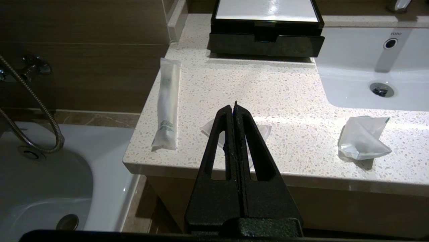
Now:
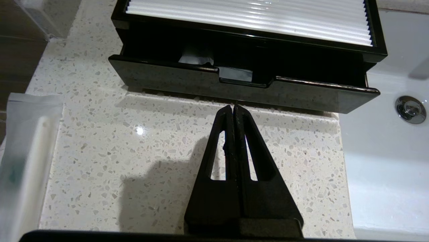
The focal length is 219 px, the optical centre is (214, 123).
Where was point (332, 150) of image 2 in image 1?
[313, 73]
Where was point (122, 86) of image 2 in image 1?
[207, 56]
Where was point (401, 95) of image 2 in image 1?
[373, 82]
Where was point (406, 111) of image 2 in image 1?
[379, 92]
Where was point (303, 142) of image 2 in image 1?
[297, 71]
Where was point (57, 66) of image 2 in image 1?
[175, 51]
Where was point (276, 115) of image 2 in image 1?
[282, 63]
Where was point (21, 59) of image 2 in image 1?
[150, 58]
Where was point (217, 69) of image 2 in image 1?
[253, 34]
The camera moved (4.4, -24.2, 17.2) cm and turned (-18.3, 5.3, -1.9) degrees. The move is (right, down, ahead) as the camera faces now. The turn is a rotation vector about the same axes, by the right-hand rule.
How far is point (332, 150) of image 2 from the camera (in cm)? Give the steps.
In image 1: (313, 73)
Lens distortion: small
Without the rotation = (313, 73) rotated by (18.3, -5.3, 1.9) degrees = (304, -2)
Parallax in y = -2 - 150 = -152 px
Pixels from centre = -2 - 123 = -125 px
Depth = (focal length * move down - pixels from centre * move ahead) / parallax = (219 * (-24.2) - (-125) * 17.2) / (-152) = (-5299.8 - (-2150)) / (-152) = -3149.8 / (-152) = 20.7 cm
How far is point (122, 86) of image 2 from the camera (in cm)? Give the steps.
In image 1: (207, 56)
Lens distortion: small
Without the rotation = (207, 56) rotated by (18.3, -5.3, 1.9) degrees = (187, -34)
Parallax in y = -34 - 86 = -120 px
Pixels from centre = -34 - 123 = -157 px
Depth = (focal length * move down - pixels from centre * move ahead) / parallax = (219 * (-24.2) - (-157) * 17.2) / (-120) = (-5299.8 - (-2700.4)) / (-120) = -2599.4 / (-120) = 21.7 cm
